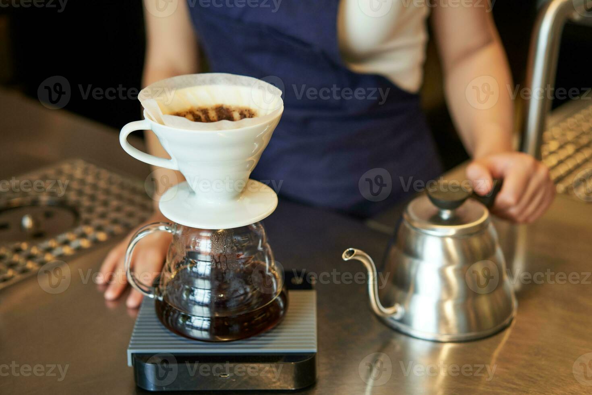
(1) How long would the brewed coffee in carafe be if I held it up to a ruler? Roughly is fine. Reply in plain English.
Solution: In the real world, the longest dimension of the brewed coffee in carafe is about 6 inches.
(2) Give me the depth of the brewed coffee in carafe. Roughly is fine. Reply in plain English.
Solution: The estimated depth of the brewed coffee in carafe from the camera is 31 inches.
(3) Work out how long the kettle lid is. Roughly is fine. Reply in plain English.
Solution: Based on the photo, the length of the kettle lid is estimated at 3 inches.
